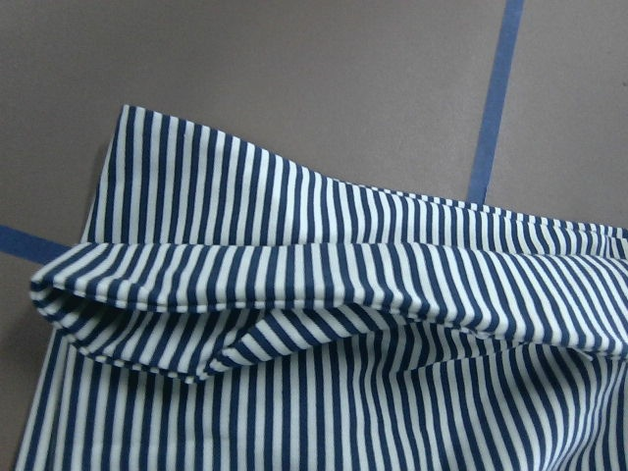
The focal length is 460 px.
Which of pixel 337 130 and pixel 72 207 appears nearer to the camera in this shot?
pixel 72 207

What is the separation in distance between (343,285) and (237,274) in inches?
1.60

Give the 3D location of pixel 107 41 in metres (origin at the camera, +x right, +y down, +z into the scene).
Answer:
(-0.098, -0.093, 0.216)

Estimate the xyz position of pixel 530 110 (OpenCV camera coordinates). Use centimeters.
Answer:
(11.8, -7.0, 25.0)

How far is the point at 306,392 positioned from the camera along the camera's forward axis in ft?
0.61

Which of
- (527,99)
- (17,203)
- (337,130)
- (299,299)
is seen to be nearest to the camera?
(299,299)

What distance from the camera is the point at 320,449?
182 mm

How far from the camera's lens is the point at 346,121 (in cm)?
22.8

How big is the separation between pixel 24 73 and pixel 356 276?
17.5 centimetres

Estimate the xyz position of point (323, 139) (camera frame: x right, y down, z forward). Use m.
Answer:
(0.004, -0.048, 0.223)

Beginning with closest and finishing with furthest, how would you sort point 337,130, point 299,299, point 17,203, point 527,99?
point 299,299 → point 17,203 → point 337,130 → point 527,99

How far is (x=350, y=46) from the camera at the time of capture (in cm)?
23.9

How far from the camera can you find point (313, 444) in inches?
7.18

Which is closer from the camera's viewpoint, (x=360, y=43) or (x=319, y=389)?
(x=319, y=389)

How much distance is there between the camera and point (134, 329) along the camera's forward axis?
0.567 feet

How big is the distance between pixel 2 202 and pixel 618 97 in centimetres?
32.4

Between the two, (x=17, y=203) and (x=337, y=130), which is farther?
(x=337, y=130)

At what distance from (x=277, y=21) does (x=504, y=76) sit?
128 millimetres

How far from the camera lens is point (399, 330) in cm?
19.5

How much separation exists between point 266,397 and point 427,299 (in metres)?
0.08

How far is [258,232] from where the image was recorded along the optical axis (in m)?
0.20

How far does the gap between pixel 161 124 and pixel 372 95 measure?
0.10m

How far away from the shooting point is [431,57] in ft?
0.81
